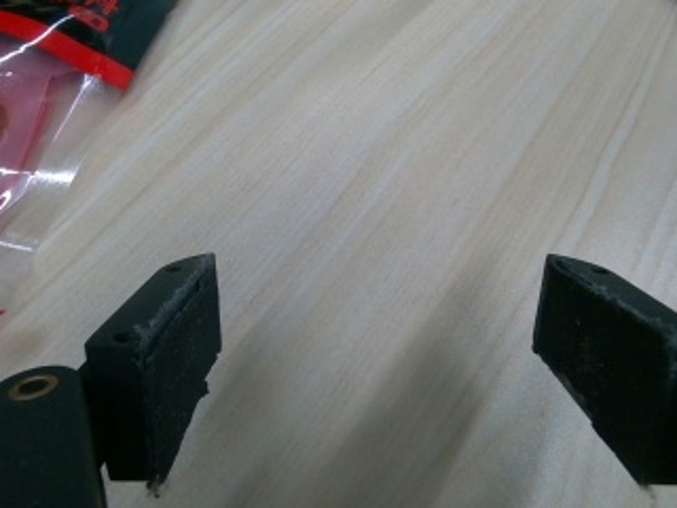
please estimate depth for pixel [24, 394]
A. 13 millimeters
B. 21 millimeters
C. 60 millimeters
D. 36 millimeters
C
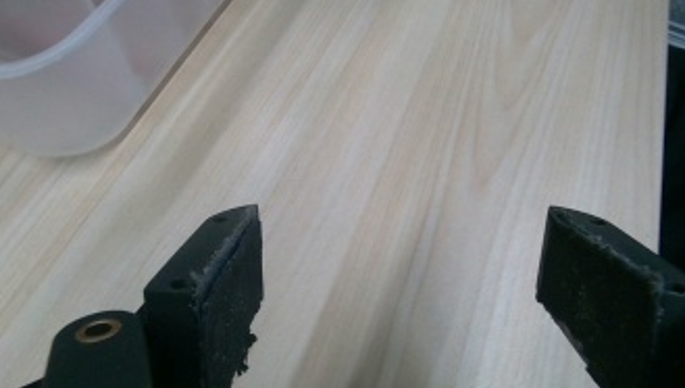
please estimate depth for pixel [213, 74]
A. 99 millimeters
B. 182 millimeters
B
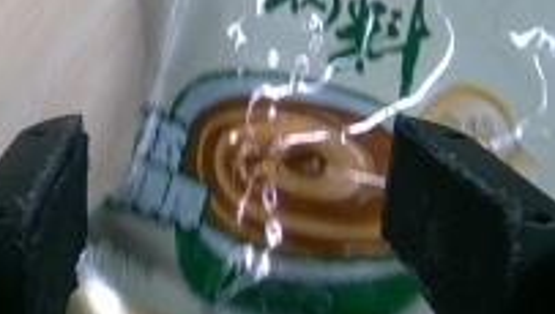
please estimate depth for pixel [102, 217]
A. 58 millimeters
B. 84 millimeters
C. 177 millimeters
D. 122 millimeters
D
